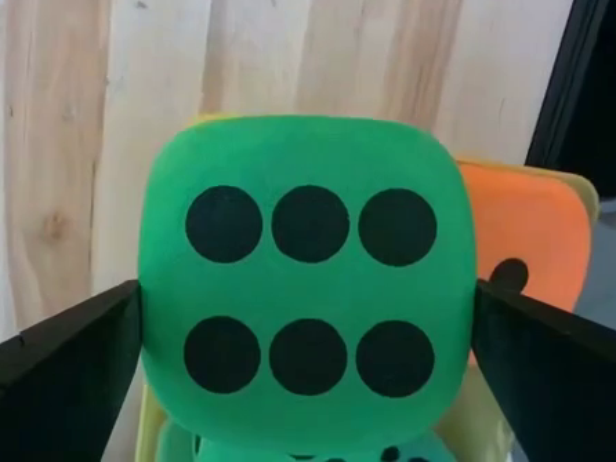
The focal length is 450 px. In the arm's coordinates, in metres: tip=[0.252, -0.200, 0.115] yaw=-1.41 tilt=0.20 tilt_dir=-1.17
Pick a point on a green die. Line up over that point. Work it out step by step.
Green die: pixel (307, 232)
Going straight down, the gripper lands at: (307, 295)
Offset right in the image ≈ -0.003 m
Offset up in the image ≈ 0.020 m
Image right, in the arm's axes = (cos(yaw), sin(yaw)) = (cos(-1.41), sin(-1.41)) = (0.160, -0.987)
Image up, in the arm's axes = (-sin(yaw), cos(yaw)) = (0.987, 0.160)
Move = offset right * image right + offset up * image up = -0.003 * (0.160, -0.987) + 0.020 * (0.987, 0.160) = (0.019, 0.006) m
Goal = tip + move = (0.252, -0.200) + (0.019, 0.006) = (0.271, -0.194) m
Length of the move = sqrt(0.019^2 + 0.006^2) = 0.01992 m
Lined up before moving (within 0.02 m)? 0.01992 < 0.02, so yes
